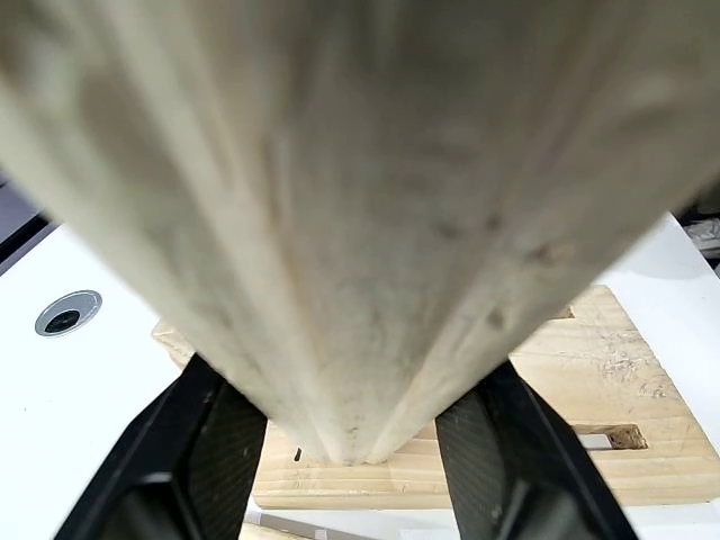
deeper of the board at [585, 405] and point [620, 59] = The board at [585, 405].
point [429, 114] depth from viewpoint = 3.3 cm.
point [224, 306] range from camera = 5.1 cm.
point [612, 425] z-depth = 17.8 cm.
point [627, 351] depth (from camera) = 20.5 cm.
